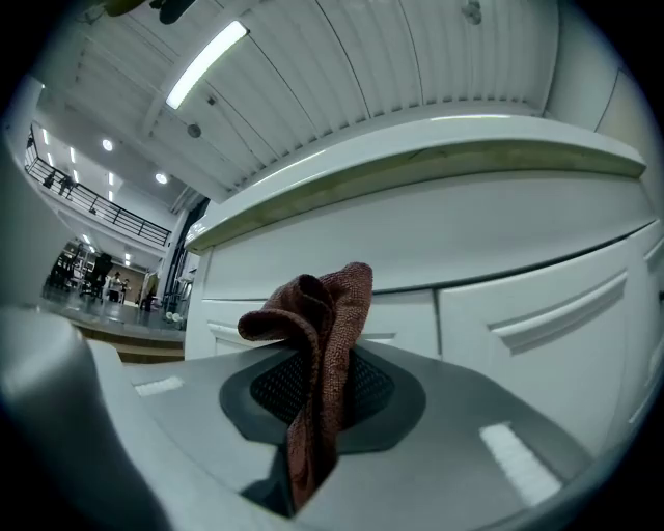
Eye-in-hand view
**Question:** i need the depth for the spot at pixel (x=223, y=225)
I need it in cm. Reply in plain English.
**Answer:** From the viewpoint of this photo, the spot at pixel (x=223, y=225) is 18.9 centimetres away.

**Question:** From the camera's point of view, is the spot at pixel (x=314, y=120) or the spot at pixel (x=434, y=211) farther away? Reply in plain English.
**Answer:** Of the pair the spot at pixel (x=434, y=211) and the spot at pixel (x=314, y=120), the one farther out is the spot at pixel (x=314, y=120).

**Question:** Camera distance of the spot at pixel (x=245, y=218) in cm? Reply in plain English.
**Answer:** The z-distance from the camera to the spot at pixel (x=245, y=218) is 17.8 centimetres.

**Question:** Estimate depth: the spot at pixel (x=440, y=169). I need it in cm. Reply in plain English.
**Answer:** The spot at pixel (x=440, y=169) sits 10.9 centimetres from the camera.

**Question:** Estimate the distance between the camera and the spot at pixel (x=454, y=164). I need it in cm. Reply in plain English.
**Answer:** The spot at pixel (x=454, y=164) has a depth from the camera of 10.2 centimetres.

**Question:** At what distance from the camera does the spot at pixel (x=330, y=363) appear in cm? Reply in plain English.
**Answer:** In camera coordinates, the spot at pixel (x=330, y=363) has a depth of 7.7 centimetres.

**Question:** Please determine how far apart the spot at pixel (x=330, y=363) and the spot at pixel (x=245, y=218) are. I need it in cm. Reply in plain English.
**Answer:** The vector from the spot at pixel (x=330, y=363) to the spot at pixel (x=245, y=218) has a length of 18.2 centimetres.

